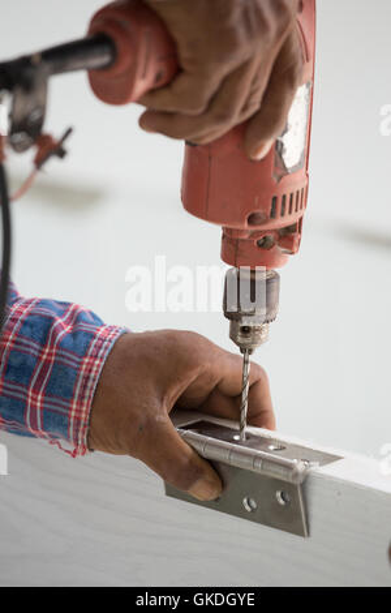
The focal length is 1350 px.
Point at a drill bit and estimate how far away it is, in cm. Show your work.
Location: (244, 394)
Edge pixels: (243, 441), (246, 350)
Apparent size = √((246 − 243)² + (441 − 350)²) = 91 px
Actual size ≈ 5.7 cm
Depth = focal length × actual size / apparent size = 1350 × 5.7 / 91 = 84.6 cm
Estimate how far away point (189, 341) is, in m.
0.868
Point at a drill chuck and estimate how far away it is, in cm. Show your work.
Location: (250, 305)
Edge pixels: (246, 350), (253, 269)
Apparent size = √((253 − 246)² + (350 − 269)²) = 81 px
Actual size ≈ 4.8 cm
Depth = focal length × actual size / apparent size = 1350 × 4.8 / 81 = 80.0 cm
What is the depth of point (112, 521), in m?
0.880
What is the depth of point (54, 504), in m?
0.896
